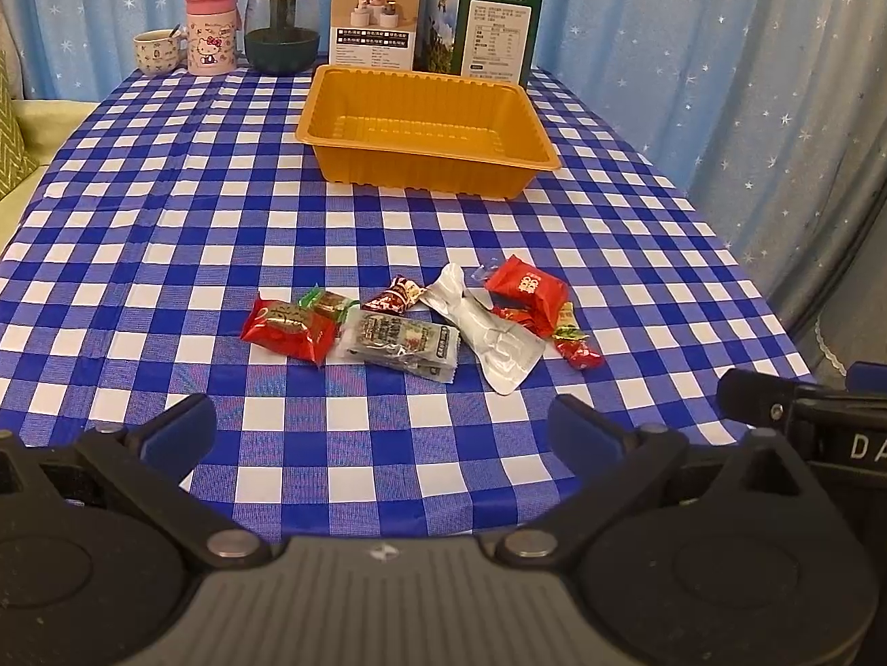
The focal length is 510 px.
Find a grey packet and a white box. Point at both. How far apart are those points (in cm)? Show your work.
Grey packet: pixel (400, 345), depth ~ 35.6 cm
White box: pixel (374, 15), depth ~ 70.0 cm
Offset in the image plane ~ 44.3 cm
Depth offset = 70.0 - 35.6 = 34.4 cm
Total distance = sqrt(offset in the image plane**2 + depth offset**2) = sqrt(44.3**2 + 34.4**2) = 56.1 cm
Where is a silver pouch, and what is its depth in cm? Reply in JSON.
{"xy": [489, 328], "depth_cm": 37.2}
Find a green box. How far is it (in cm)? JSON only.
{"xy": [492, 23], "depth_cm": 64.3}
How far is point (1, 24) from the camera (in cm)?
98.6
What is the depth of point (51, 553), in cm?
4.9
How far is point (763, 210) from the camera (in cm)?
101.1
